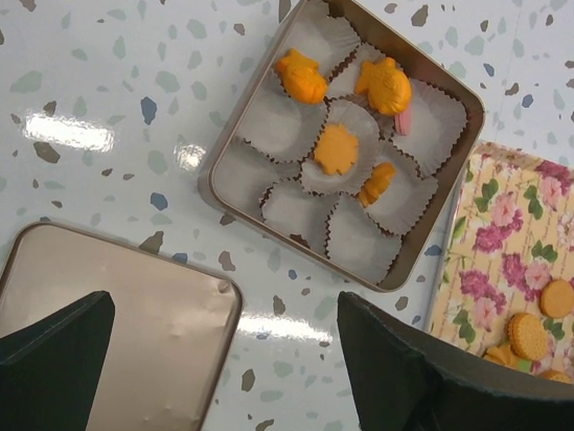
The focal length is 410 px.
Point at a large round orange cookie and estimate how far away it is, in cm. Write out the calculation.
Position in the image: (556, 301)
Opposite edges: (556, 279), (556, 318)
Size in pixels = 318 - 279 = 39 px
Physical size: about 4.1 cm
Distance from the camera = focal length * physical size / size in pixels = 410 * 4.1 / 39 = 43.1 cm
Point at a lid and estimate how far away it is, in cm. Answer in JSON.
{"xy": [178, 312], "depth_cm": 34.0}
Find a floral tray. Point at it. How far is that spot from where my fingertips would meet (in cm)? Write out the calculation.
Where the fingertips would meet: pixel (223, 299), depth: about 14.8 cm
Floral tray: pixel (512, 233), depth: about 41.9 cm
Ahead = object depth - fingertip depth = 41.9 - 14.8 = 27.1 cm
Right of the fingertips: about 28.5 cm
Down from the fingertips: about -2.3 cm
Distance = sqrt(ahead^2 + right^2 + down^2) = sqrt(27.1^2 + 28.5^2 + (-2.3)^2) = 39.4 cm
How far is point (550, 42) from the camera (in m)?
0.42
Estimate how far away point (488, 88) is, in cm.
40.6
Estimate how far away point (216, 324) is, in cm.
34.9
